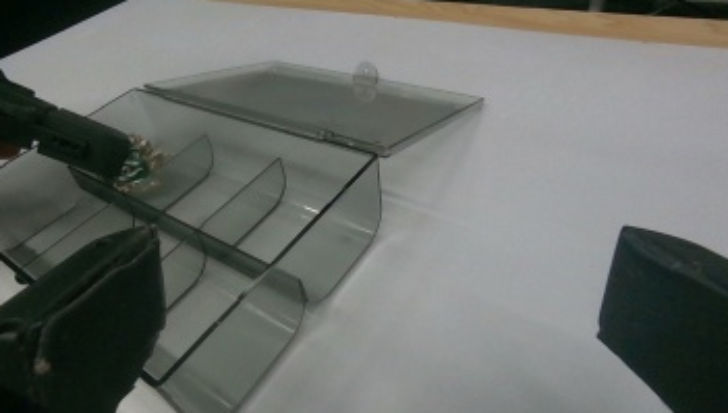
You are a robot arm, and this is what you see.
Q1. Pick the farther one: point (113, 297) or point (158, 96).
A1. Point (158, 96)

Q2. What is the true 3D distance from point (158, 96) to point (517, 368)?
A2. About 24.0 cm

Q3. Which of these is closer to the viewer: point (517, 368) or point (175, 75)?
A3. Point (517, 368)

